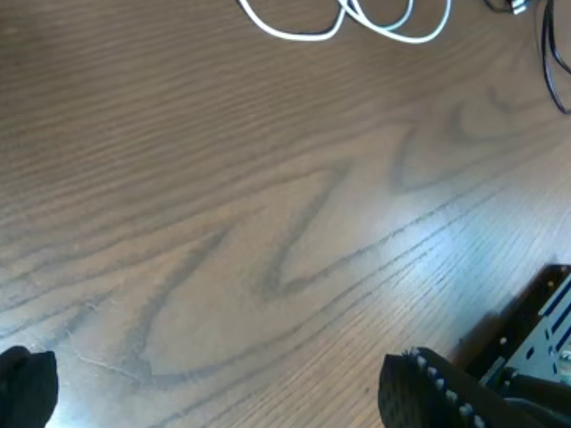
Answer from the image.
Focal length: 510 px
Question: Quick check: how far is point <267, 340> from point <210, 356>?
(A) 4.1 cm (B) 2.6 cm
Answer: A

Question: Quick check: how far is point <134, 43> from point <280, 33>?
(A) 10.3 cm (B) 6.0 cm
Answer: A

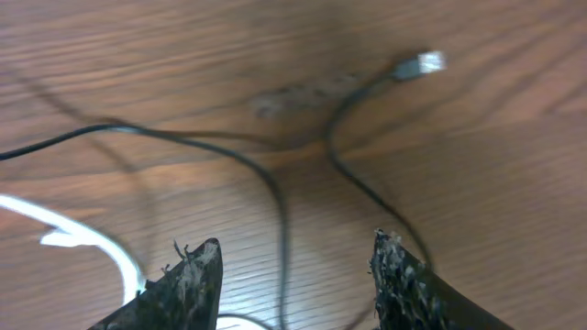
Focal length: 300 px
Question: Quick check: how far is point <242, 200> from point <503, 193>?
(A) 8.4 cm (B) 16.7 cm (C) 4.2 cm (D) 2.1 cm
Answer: B

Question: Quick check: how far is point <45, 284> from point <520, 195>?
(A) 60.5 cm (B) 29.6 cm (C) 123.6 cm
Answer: B

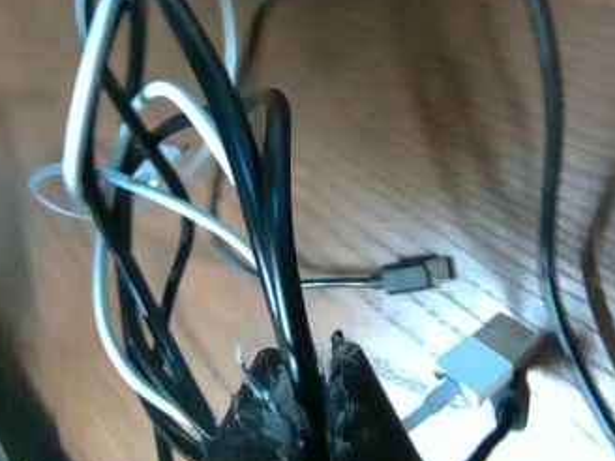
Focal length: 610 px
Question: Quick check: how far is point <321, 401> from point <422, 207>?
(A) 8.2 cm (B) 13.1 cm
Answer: B

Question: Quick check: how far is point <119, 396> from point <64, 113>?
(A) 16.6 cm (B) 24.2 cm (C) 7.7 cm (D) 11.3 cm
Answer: A

